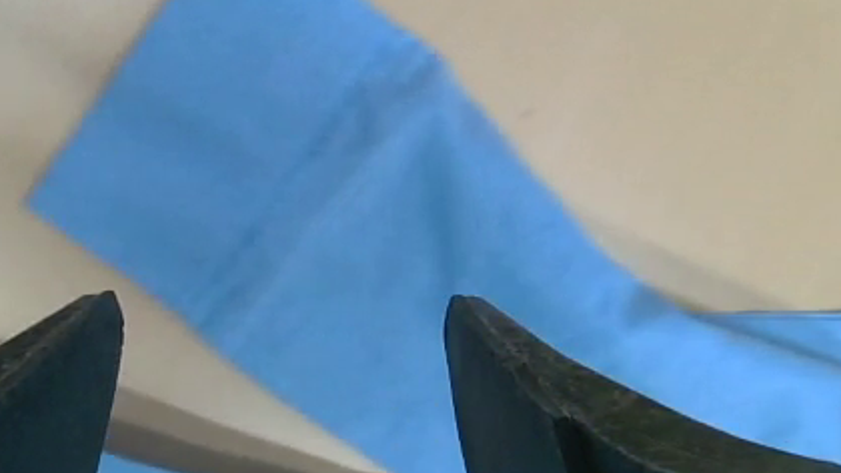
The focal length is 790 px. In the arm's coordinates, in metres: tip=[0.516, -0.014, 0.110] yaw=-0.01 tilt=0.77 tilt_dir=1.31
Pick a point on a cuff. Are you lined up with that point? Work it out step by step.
Cuff: at (249, 155)
Going straight down, the gripper lands at: (228, 241)
Gap right in the picture: about 0.007 m
Gap up in the picture: about 0.025 m
Picture right, in the arm's axes = (cos(yaw), sin(yaw)) = (cos(-0.01), sin(-0.01)) = (1.000, -0.010)
Picture up, in the arm's axes = (-sin(yaw), cos(yaw)) = (0.010, 1.000)
Move = gap right * picture right + gap up * picture up = 0.007 * (1.000, -0.010) + 0.025 * (0.010, 1.000) = (0.007, 0.025) m
New position = tip + move = (0.516, -0.014) + (0.007, 0.025) = (0.523, 0.011) m
Distance to move = sqrt(0.007^2 + 0.025^2) = 0.026 m
Lined up (within 0.02 m)? 0.026 >= 0.02, so no
